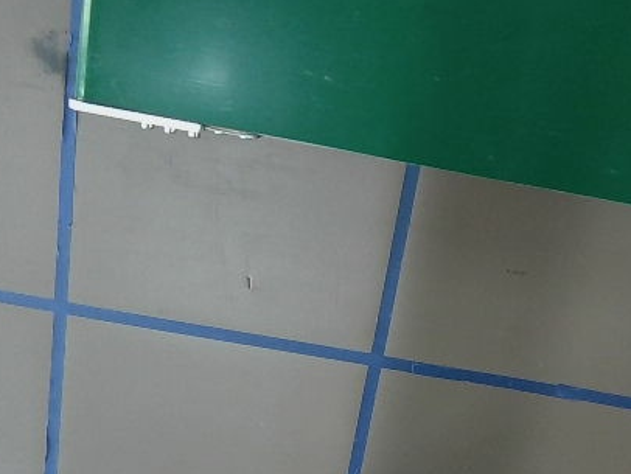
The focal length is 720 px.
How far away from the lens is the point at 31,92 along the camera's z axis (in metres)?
0.511

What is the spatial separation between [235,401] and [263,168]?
0.600ft

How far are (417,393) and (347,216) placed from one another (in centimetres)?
14.7

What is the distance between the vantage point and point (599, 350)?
517mm

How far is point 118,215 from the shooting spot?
52.7cm

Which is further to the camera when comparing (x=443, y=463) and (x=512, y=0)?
(x=443, y=463)

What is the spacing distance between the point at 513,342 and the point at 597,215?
110 mm

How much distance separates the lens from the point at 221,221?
521 mm

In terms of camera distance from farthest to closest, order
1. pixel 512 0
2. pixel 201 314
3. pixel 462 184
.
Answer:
pixel 201 314 > pixel 462 184 > pixel 512 0

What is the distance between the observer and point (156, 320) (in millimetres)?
545

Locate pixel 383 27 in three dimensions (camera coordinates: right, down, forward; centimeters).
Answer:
(3.9, -12.0, 41.1)

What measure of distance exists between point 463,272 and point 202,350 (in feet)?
0.669

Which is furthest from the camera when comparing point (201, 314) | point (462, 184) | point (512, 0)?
point (201, 314)

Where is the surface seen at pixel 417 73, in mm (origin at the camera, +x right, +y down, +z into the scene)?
(59, -94, 414)

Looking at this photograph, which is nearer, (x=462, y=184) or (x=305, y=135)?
(x=305, y=135)

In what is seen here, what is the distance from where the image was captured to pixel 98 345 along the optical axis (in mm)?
555

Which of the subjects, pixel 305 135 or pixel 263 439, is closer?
pixel 305 135

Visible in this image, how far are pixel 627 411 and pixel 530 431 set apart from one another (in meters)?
0.073

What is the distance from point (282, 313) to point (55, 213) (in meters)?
0.179

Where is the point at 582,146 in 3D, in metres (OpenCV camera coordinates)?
(0.156, -0.053, 0.413)

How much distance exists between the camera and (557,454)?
1.772 ft

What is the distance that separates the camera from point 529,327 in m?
0.517

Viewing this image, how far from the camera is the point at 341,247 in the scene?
51.7 centimetres
